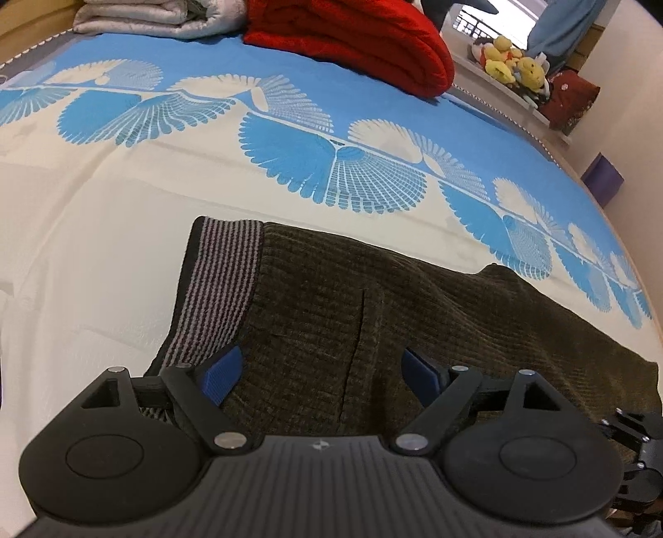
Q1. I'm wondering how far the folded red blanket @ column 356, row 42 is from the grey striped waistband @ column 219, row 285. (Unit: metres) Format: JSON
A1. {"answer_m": 0.769}

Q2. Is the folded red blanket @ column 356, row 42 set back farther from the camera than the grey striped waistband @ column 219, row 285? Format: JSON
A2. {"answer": true}

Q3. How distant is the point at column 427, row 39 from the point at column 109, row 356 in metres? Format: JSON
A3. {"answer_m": 0.874}

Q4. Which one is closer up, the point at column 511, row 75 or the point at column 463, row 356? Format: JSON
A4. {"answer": "point at column 463, row 356"}

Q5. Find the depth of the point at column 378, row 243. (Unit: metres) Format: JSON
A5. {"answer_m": 0.313}

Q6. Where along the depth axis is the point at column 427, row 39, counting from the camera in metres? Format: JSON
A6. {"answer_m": 0.576}

